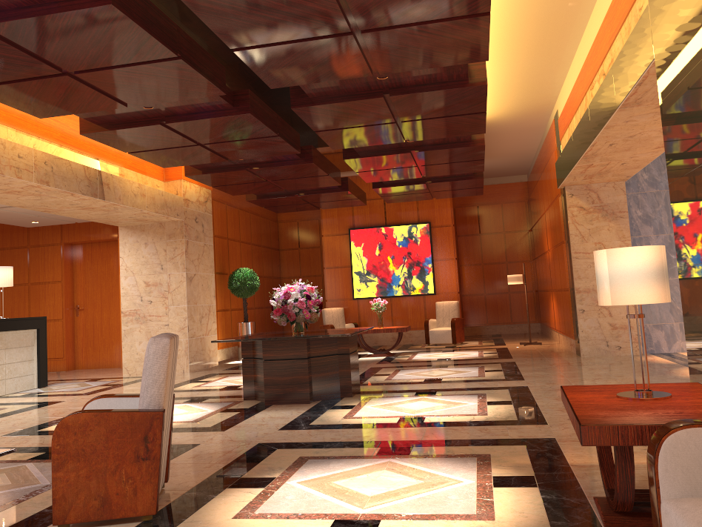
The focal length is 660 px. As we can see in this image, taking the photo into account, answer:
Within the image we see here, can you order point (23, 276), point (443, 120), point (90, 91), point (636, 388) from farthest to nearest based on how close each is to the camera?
point (23, 276)
point (443, 120)
point (90, 91)
point (636, 388)

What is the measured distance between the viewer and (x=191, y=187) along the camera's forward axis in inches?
483

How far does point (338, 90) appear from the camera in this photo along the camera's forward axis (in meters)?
7.08

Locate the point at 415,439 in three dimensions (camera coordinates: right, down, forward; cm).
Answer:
(49, 136, 512)

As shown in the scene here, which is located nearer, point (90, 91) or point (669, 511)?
point (669, 511)

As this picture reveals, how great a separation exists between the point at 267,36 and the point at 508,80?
5.30 meters

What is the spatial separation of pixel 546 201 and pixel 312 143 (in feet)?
15.7

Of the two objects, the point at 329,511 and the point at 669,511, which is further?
the point at 329,511

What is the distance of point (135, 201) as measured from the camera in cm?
1018

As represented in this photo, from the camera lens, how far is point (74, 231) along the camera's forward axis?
13.7 meters

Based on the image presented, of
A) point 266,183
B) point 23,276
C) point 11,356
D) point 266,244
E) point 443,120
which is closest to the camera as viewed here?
point 443,120

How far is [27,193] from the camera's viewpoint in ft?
27.6

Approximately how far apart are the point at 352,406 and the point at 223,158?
14.5ft

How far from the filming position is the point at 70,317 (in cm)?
1391

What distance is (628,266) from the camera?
3195 millimetres

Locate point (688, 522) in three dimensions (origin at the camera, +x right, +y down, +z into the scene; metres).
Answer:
(1.03, 0.79, 2.05)

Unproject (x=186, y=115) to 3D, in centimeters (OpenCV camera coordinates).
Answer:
(-192, -172, 754)

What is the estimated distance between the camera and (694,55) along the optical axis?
3997mm

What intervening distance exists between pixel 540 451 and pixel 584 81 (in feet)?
17.2

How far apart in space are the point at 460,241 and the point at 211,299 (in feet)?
24.9

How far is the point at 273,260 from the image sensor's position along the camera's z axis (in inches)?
711

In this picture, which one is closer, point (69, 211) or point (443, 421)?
point (443, 421)

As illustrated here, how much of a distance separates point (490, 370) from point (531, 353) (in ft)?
8.06
